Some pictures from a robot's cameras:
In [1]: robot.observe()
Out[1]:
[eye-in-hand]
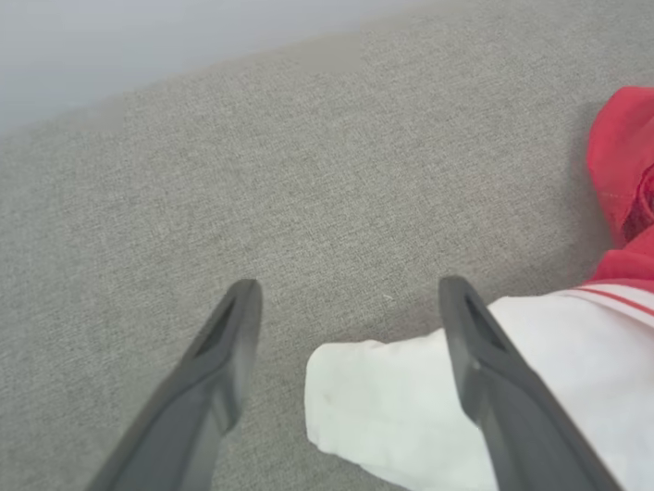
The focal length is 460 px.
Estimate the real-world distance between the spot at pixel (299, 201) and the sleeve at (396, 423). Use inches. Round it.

5 in

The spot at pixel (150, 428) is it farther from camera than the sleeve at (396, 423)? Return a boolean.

false

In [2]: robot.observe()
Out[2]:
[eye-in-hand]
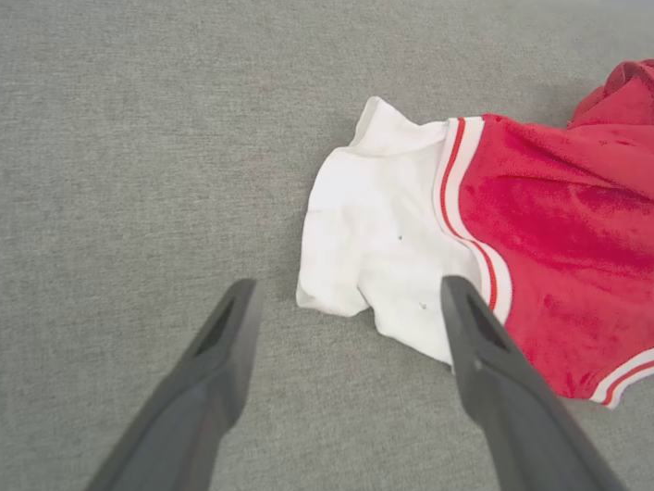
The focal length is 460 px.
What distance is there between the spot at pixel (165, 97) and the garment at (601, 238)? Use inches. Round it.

10 in

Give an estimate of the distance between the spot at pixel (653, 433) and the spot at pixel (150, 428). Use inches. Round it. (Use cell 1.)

5 in

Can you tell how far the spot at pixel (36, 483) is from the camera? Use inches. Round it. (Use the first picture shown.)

8 in

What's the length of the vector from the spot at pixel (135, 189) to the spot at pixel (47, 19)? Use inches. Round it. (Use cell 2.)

5 in

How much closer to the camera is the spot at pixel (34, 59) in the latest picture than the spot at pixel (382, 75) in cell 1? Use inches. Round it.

2 in

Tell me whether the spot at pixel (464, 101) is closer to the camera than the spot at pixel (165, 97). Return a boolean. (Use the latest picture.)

false

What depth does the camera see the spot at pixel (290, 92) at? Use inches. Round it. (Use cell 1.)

11 in

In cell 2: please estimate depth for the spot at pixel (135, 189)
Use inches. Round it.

9 in

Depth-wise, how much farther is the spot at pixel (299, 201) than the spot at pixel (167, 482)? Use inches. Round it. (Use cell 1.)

7 in

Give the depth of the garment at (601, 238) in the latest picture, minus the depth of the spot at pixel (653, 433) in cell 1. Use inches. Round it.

5 in

